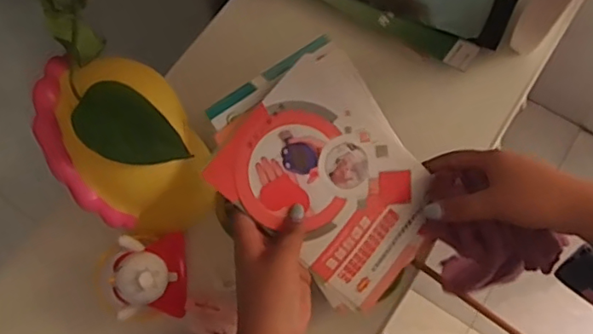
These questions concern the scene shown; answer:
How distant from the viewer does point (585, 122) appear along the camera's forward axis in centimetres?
131.4

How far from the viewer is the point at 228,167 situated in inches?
16.88

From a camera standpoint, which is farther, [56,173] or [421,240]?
[421,240]

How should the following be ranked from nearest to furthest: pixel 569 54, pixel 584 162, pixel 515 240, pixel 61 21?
pixel 61 21, pixel 515 240, pixel 569 54, pixel 584 162

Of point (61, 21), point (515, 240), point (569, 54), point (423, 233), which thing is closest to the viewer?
point (61, 21)

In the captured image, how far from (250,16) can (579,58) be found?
0.90 metres

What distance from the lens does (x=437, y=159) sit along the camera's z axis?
0.47m

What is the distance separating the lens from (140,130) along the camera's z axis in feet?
1.29

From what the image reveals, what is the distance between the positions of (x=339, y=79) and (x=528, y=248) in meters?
0.20

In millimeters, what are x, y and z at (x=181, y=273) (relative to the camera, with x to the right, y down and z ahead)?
(-107, 100, 514)

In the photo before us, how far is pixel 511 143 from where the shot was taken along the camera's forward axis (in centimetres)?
137.6

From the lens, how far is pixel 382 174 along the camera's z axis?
0.46 m

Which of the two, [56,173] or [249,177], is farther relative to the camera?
[249,177]

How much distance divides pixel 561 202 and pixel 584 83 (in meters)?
0.98

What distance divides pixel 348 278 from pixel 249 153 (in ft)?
0.43

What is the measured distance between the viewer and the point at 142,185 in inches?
16.42

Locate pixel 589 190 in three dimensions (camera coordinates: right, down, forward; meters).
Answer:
(0.204, 0.016, 0.385)

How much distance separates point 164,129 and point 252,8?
0.820 feet

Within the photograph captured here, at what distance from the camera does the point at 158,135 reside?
0.40 m

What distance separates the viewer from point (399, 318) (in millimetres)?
1218

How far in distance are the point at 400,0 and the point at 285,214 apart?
0.30 metres

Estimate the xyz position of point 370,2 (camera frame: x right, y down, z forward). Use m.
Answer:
(0.080, -0.179, 0.602)

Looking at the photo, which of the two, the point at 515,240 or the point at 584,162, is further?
the point at 584,162
